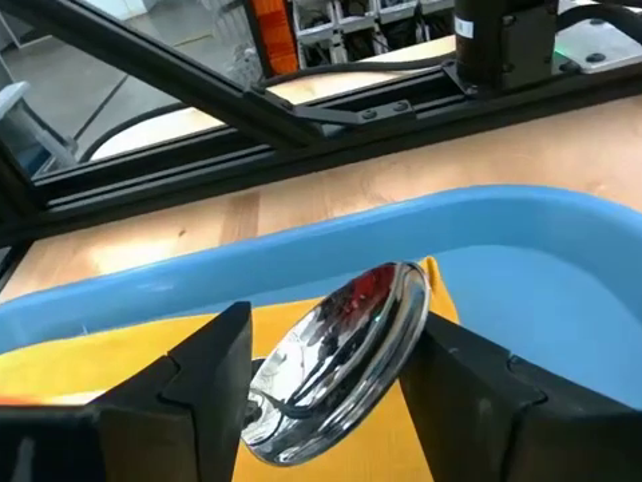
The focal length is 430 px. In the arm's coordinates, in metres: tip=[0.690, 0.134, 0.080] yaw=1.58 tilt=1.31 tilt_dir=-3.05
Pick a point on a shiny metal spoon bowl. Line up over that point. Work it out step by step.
Shiny metal spoon bowl: at (337, 351)
Going straight down, the gripper lands at: (363, 437)
Gap right in the picture ≈ 0.004 m
Gap up in the picture ≈ -0.019 m (measured parallel to the ground, though from here the point appears above the landing spot)
Picture right, in the arm's axes = (cos(yaw), sin(yaw)) = (cos(1.58), sin(1.58)) = (-0.009, 1.000)
Picture up, in the arm's axes = (-sin(yaw), cos(yaw)) = (-1.000, -0.009)
Move = gap right × picture right + gap up × picture up = 0.004 × (-0.009, 1.000) + (-0.019) × (-1.000, -0.009) = (0.019, 0.004) m
Goal = tip + move = (0.690, 0.134) + (0.019, 0.004) = (0.709, 0.138) m
Length of the move = √(0.019² + 0.004²) = 0.019 m
Lined up to begin with (within 0.02 m)? 0.019 < 0.02, so yes
